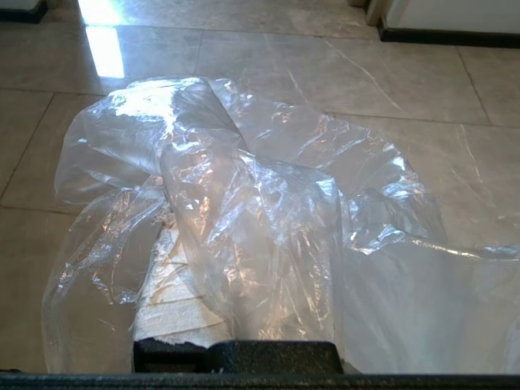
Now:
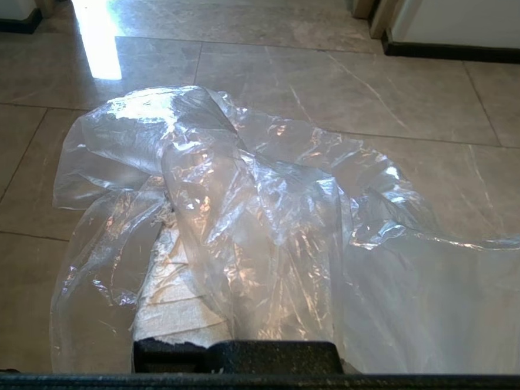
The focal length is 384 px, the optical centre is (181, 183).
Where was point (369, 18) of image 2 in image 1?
[365, 6]
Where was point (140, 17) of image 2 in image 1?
[142, 7]
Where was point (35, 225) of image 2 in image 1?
[44, 201]
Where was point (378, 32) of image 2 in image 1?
[374, 19]
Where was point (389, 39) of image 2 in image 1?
[384, 25]
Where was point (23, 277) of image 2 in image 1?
[33, 248]
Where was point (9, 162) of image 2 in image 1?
[18, 143]
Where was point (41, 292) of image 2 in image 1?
[51, 262]
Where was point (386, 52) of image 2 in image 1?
[382, 38]
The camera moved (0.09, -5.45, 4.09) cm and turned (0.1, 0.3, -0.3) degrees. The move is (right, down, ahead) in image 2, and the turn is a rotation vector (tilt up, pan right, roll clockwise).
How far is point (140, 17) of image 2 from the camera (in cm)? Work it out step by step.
In image 1: (142, 7)
Lens distortion: small
With the camera's turn undone = (142, 7) rotated by (-0.1, -0.3, 0.3) degrees = (141, 8)
Parallax in y = 8 - 17 = -9 px, too small to triangulate
Estimated depth ≈ 136.9 cm
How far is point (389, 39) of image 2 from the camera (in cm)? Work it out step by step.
In image 1: (384, 25)
Lens distortion: small
With the camera's turn undone = (384, 25) rotated by (-0.1, -0.3, 0.3) degrees = (382, 27)
Parallax in y = 27 - 39 = -12 px
Pixels from centre = 27 - 183 = -156 px
Depth = (focal length · move down - pixels from centre · move ahead) / parallax = (384 · (-5.45) - (-156) · 4.09) / (-12) = (-2092.8 - (-638.04)) / (-12) = -1454.76 / (-12) = 121.2 cm
